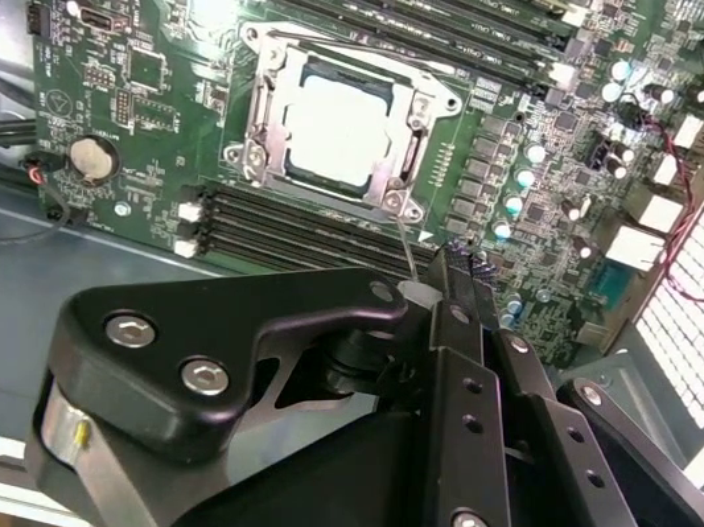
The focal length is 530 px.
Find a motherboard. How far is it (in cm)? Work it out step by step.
Position in the image: (235, 135)
Edges: (53, 183), (638, 183)
Span in the image = 638 − 53 = 585 px
Actual span ≈ 29.6 cm
Distance from the camera = focal length × actual span / span in the image = 530 × 29.6 / 585 = 26.8 cm
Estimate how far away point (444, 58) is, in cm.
23.2
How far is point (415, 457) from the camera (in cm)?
7.8
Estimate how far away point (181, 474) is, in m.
0.068
